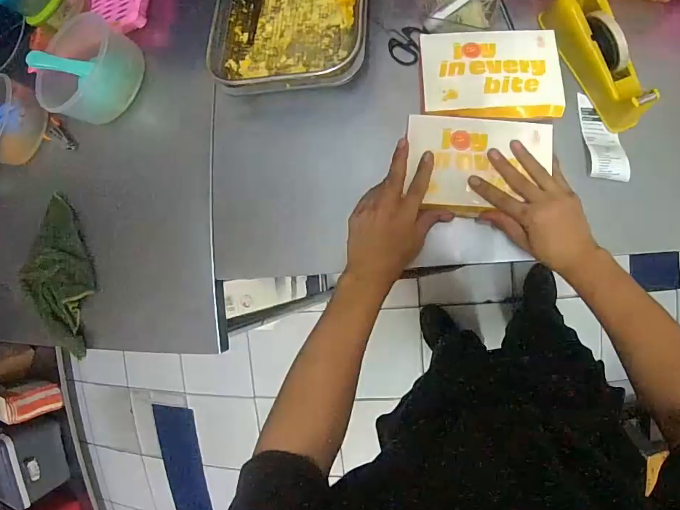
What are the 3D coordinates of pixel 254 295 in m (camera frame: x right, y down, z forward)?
(-0.214, 0.098, 1.103)

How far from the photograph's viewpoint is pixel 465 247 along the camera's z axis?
0.857 meters

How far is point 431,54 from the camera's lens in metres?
0.499

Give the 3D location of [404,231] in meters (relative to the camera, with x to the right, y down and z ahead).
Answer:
(0.071, -0.026, 0.493)

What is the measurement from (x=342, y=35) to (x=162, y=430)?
1.610 meters

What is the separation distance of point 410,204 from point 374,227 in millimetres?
47

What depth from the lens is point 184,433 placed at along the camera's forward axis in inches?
62.41

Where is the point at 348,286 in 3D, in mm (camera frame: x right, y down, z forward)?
(8, 33, 483)

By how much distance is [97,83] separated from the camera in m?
0.573

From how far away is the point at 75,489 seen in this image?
1.616 metres

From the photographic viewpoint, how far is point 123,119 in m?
0.668

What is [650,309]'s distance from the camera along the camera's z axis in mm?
366

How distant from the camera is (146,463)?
164.5 centimetres

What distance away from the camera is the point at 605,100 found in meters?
0.479
